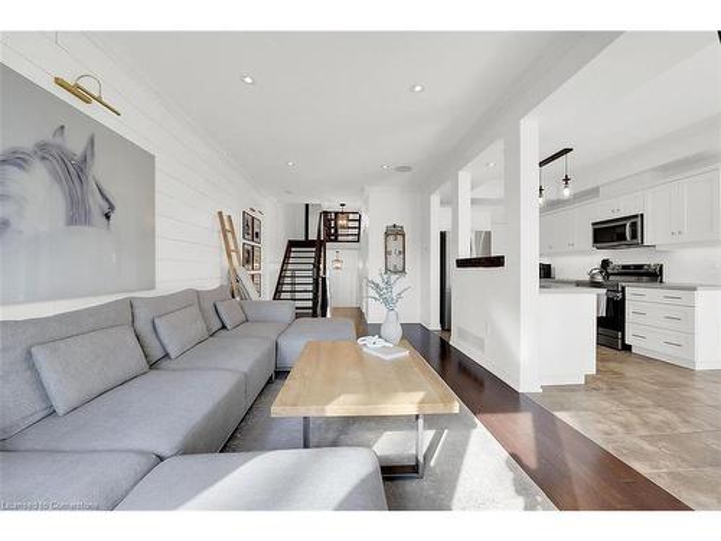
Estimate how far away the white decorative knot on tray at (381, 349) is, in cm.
227.5
